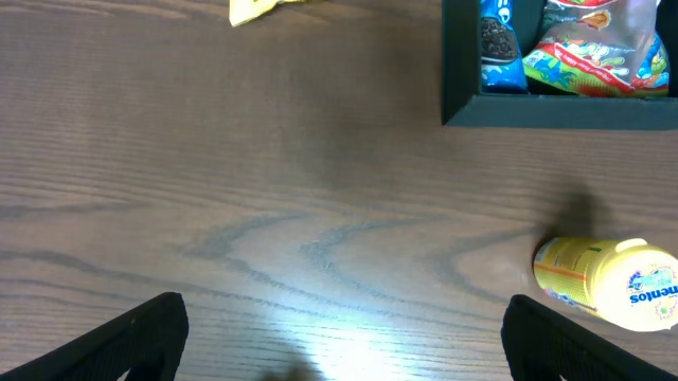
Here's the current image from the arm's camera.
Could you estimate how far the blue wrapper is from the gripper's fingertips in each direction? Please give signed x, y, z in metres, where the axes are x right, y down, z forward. (0.123, -0.123, 0.164)
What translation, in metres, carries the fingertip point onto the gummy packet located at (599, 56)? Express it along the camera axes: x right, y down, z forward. (0.205, -0.140, 0.174)
